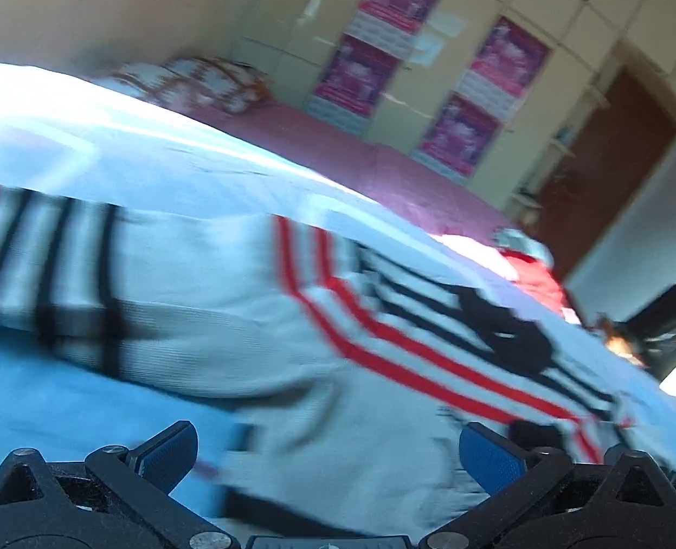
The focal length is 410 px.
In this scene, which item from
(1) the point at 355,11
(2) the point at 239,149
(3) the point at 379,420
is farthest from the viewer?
(1) the point at 355,11

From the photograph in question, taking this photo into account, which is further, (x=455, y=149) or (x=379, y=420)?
(x=455, y=149)

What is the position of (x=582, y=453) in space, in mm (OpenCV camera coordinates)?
(223, 153, 291)

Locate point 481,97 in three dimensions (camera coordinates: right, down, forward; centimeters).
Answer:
(89.9, -115.8, 231.2)

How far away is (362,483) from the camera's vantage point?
18.0 centimetres

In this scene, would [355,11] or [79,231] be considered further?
[355,11]

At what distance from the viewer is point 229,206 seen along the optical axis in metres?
0.332

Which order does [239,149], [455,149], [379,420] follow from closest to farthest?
[379,420] < [239,149] < [455,149]

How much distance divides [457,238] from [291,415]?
119.6cm

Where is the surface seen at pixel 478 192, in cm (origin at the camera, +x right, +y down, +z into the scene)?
(96.1, -58.6, 266.3)

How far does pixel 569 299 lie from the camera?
335.8 centimetres

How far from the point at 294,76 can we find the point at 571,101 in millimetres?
1807

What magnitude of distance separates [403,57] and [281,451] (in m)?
2.531

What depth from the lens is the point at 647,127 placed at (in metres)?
2.589

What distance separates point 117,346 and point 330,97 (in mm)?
2487

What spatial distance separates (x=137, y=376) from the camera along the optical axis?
172mm

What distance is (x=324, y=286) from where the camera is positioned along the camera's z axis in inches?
11.83

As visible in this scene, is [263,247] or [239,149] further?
[239,149]

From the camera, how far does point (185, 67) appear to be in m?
1.449

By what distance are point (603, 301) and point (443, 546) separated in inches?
147.48

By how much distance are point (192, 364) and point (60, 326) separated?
72 mm

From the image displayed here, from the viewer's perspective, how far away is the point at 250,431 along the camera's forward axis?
0.178 m

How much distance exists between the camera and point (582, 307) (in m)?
3.225
